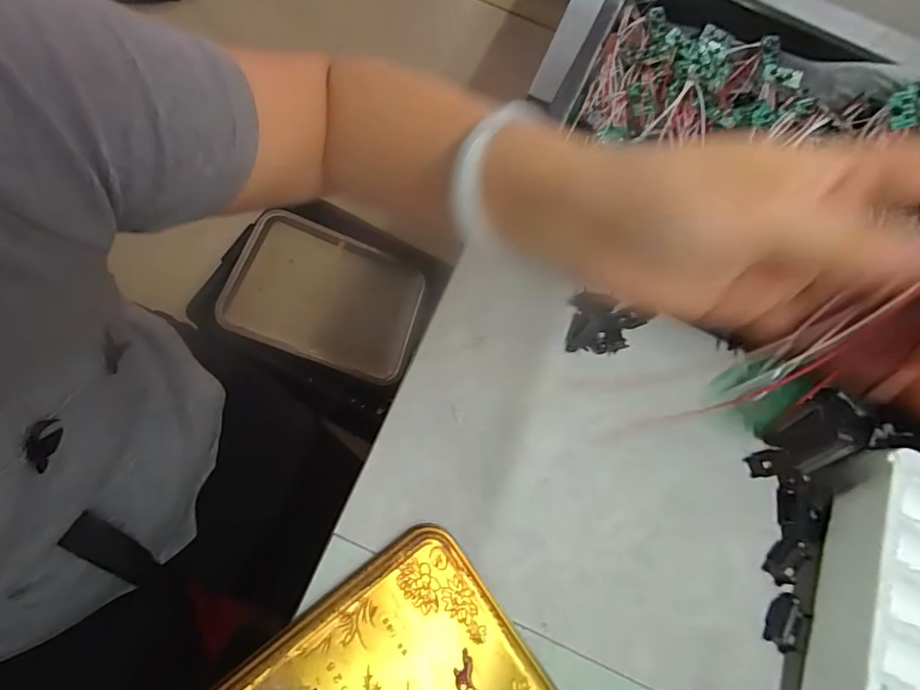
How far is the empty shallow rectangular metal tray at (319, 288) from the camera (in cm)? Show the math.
Edge pixels: (226, 279), (411, 350)
Physical size: about 37.6 cm
Size in pixels = sqrt((411 - 226)^2 + (350 - 279)^2) = 198 px
Focal length: about 490 px
Distance from the camera = focal length * physical size / size in pixels = 490 * 37.6 / 198 = 93.1 cm
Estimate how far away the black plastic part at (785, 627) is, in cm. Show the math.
Edge pixels: (784, 591), (784, 654)
Physical size: about 4.1 cm
Size in pixels = 654 - 591 = 63 px
Distance from the camera = focal length * physical size / size in pixels = 490 * 4.1 / 63 = 31.9 cm
